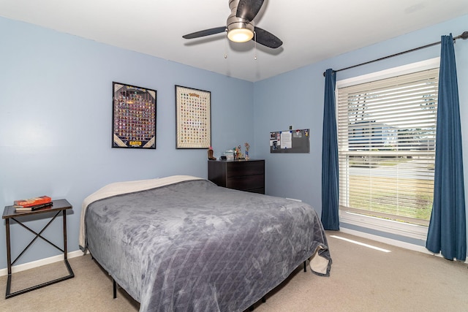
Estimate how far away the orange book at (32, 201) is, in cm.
220.1
